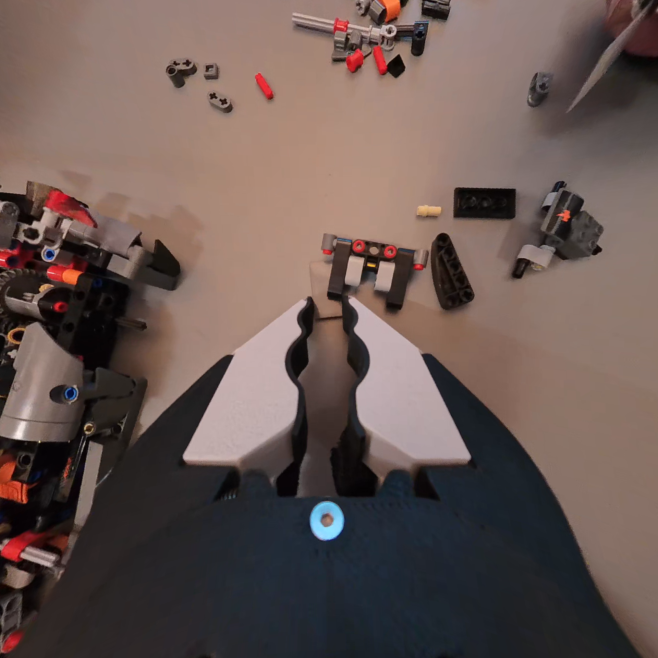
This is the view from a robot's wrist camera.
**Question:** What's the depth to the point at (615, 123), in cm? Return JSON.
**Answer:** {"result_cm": 15.4}

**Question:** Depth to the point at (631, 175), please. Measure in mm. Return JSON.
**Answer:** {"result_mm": 152}

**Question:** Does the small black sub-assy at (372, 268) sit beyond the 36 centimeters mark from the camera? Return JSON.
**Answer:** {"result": false}

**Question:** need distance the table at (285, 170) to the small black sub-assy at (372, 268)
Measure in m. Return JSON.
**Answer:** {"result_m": 0.081}

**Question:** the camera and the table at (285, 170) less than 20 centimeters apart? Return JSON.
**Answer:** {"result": true}

